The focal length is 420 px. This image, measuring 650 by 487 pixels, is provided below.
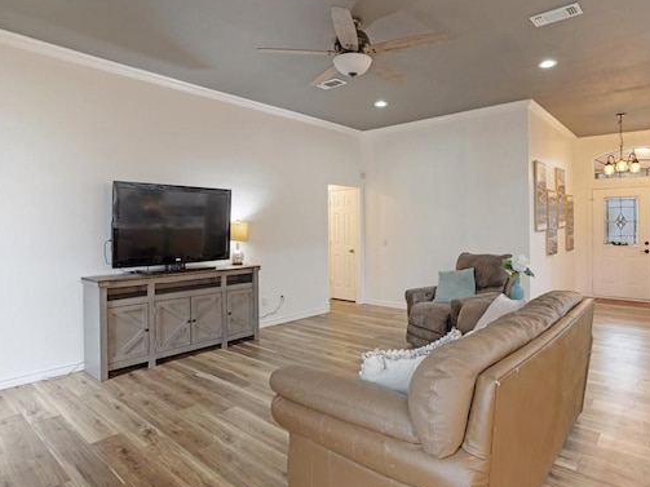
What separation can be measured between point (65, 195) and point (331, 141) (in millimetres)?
3950

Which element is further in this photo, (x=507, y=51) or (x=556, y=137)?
(x=556, y=137)

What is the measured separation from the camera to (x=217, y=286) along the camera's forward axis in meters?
4.79

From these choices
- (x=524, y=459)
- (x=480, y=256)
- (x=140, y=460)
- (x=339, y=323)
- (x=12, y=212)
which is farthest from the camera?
(x=339, y=323)

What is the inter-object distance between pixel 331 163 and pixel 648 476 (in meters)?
5.53

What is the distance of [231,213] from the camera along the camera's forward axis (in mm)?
5373

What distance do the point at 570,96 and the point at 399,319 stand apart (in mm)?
3730

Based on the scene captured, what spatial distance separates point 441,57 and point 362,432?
12.0 feet

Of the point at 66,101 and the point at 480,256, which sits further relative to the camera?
the point at 480,256

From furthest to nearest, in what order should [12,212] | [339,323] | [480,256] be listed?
[339,323], [480,256], [12,212]

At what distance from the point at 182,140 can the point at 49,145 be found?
4.34 ft

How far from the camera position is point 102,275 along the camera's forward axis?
4180 mm

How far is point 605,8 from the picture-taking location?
3.05m

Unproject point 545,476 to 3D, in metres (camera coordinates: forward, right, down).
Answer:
(2.11, 1.15, 1.20)

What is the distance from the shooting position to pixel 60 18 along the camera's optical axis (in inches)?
133

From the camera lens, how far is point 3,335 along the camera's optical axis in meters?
3.73

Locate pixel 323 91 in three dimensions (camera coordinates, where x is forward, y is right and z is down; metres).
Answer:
(5.06, -0.01, -1.85)

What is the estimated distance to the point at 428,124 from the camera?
255 inches

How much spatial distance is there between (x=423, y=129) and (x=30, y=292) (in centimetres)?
545

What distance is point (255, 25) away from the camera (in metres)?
3.40

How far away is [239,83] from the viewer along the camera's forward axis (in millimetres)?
4799

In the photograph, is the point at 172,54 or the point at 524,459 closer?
the point at 524,459

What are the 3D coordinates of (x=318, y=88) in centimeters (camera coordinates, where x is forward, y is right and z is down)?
(494, -7, -183)
